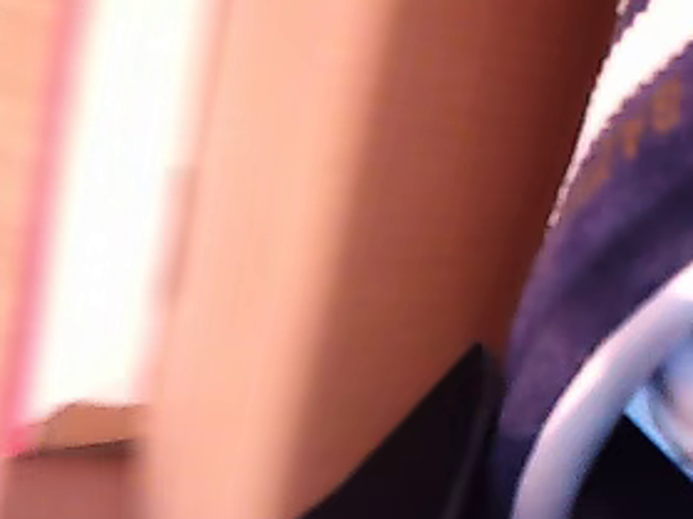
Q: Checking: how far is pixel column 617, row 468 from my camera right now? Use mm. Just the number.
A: 98
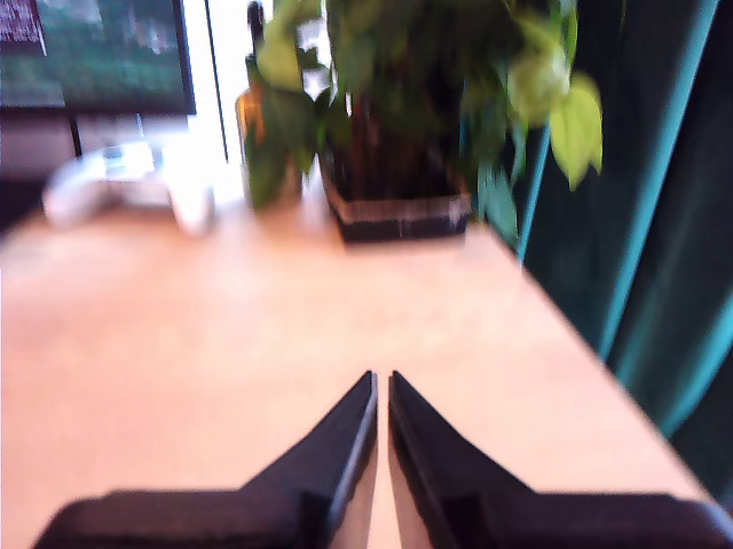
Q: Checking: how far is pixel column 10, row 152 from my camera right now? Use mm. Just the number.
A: 570
